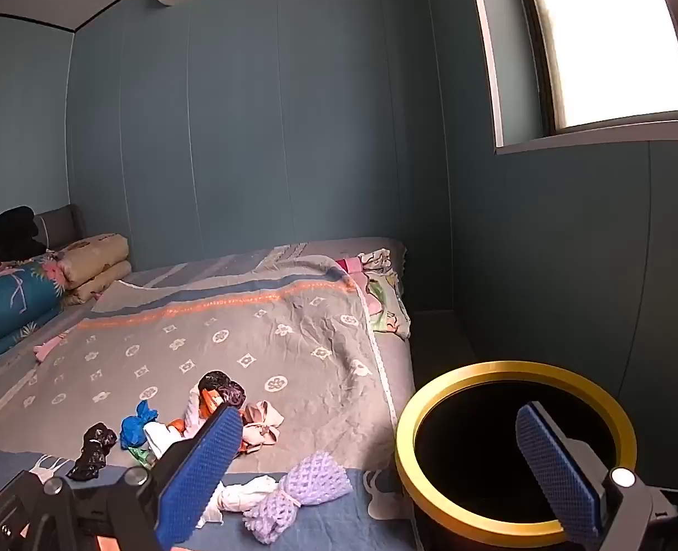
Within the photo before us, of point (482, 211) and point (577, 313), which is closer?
point (577, 313)

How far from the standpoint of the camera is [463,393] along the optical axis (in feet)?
1.334

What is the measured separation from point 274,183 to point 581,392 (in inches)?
70.88

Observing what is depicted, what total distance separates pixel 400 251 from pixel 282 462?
1.378m

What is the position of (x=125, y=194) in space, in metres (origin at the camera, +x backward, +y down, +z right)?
(-1.989, -0.589, -1.492)

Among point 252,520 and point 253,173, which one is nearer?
point 252,520

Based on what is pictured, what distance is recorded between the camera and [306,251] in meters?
1.689

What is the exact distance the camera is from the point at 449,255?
6.003ft

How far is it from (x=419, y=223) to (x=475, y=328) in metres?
0.694

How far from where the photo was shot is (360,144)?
1741mm

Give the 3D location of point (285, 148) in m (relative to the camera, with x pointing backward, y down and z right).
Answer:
(-1.799, -0.705, -0.307)

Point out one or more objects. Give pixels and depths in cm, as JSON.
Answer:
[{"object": "gold-rimmed bin", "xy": [512, 530], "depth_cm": 18.5}]

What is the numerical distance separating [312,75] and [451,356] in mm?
1629

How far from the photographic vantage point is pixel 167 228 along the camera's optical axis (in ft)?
6.616

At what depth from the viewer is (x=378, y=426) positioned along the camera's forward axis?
1.434 feet

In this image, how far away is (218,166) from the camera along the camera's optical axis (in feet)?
6.134

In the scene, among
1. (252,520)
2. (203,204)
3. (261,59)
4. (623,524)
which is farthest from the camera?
(203,204)

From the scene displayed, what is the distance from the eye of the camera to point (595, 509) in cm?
4.9
